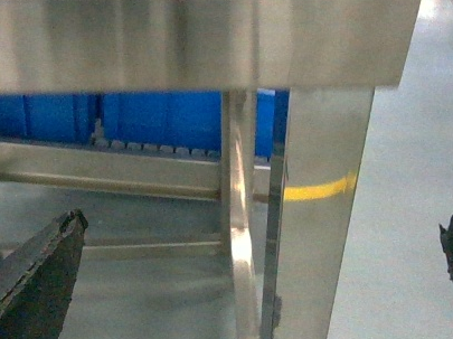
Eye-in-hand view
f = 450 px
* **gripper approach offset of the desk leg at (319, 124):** 4 in.
